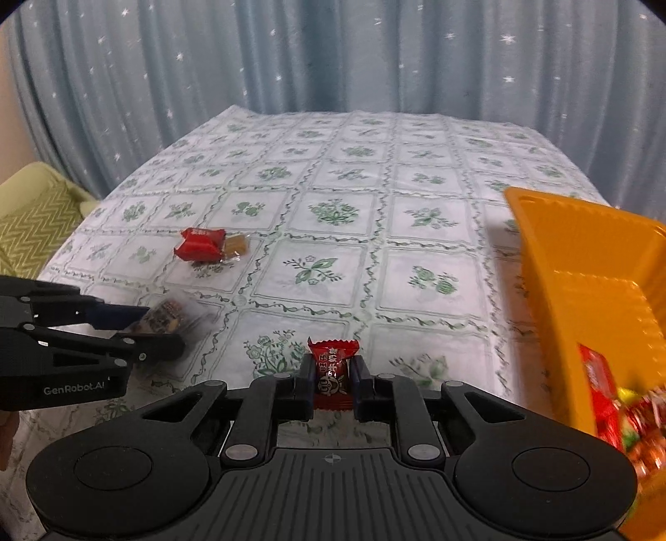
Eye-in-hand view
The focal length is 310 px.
Is the floral tablecloth at 333,208 further back in the scene than the small red wrapped candy at 333,354? Return a boolean.
true
Is point 520,201 further back in the scene than point 520,97? Return a boolean.
false
Is point 283,288 further back in the scene than point 315,235? Return a boolean.
false
Is the red snack packet at 200,246 further back in the scene than point 295,93? Return a boolean.
false
What's the depth of the orange tray at 583,250 in this frame, in cm?
21
How far does the camera sit from point 477,292, in cm?
23
Guess how far point 530,198 is from the lens. Measure in cm.
21
Straight-line distance, the orange tray at 583,250 to the floral tablecloth at 333,208, in cm?
26
